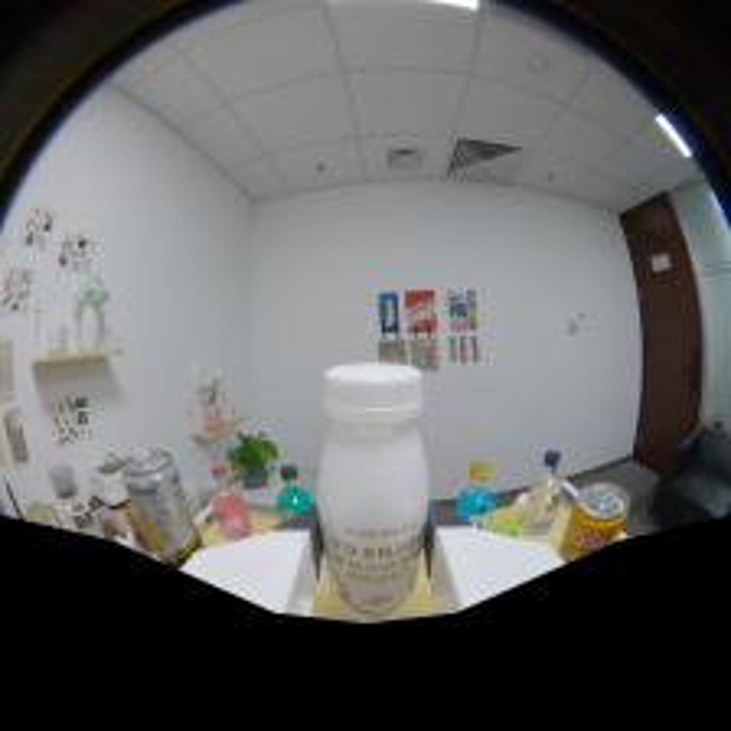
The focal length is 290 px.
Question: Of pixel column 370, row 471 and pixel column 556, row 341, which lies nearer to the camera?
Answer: Pixel column 370, row 471 is nearer the lens.

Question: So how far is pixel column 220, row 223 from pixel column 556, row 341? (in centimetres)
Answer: Looks like 255 cm.

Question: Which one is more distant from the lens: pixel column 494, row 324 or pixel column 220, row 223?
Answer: Farther: pixel column 494, row 324

